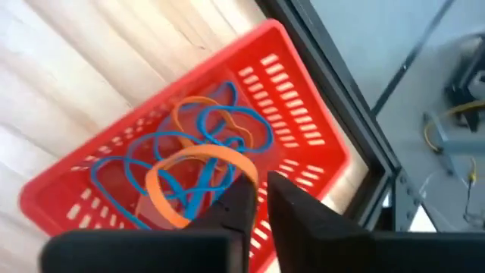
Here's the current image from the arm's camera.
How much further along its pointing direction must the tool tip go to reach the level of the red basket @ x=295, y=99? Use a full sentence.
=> Projected onto the approach axis, the distance from the fingertips to the red basket @ x=295, y=99 comes to 7.6 centimetres.
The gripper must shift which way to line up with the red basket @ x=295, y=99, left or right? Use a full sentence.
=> Relative to the end effector, the red basket @ x=295, y=99 falls on the right.
